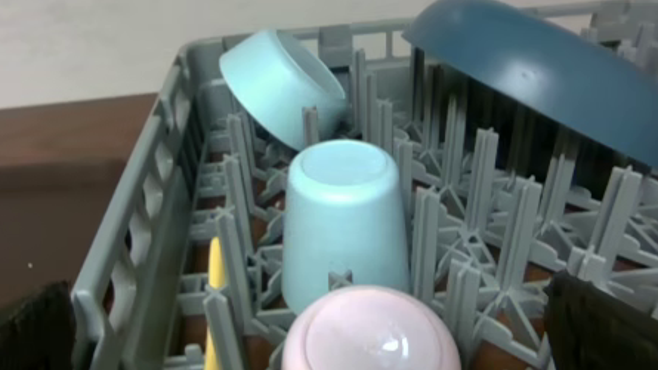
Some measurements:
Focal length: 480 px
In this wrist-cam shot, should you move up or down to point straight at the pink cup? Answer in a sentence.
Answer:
In my own camera frame, to point at the pink cup I have to go down.
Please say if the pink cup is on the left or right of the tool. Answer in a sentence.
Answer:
With the gripper as reference, the pink cup sits to the right.
